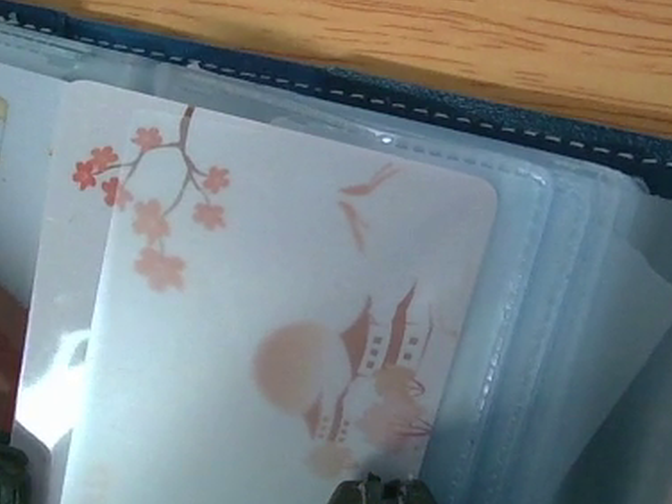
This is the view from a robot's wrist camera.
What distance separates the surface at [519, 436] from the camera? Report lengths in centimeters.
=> 8.9 cm
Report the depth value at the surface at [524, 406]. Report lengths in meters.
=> 0.088 m
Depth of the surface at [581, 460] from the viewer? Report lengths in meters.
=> 0.090 m
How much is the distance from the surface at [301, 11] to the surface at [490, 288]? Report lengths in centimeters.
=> 4.9 cm
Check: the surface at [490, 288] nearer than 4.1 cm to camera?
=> nope
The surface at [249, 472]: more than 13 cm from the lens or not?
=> nope
